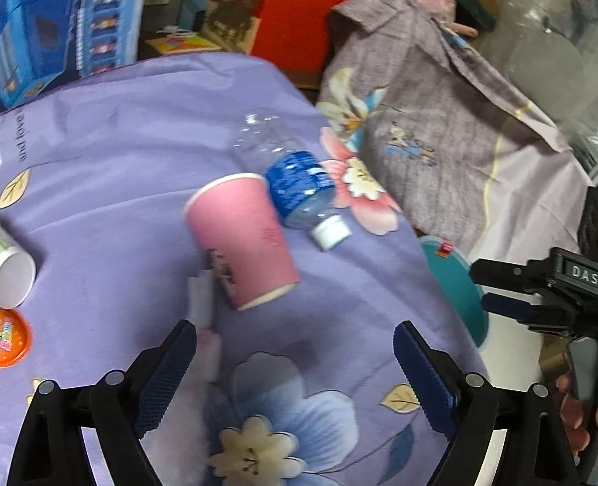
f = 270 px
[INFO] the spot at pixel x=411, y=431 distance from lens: 18.2 cm
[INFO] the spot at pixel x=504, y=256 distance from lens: 54.9 cm
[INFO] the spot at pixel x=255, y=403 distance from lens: 16.4 cm
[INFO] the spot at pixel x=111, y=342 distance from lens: 14.8 cm
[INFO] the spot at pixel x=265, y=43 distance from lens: 43.1 cm
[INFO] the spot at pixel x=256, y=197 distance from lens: 18.5 cm
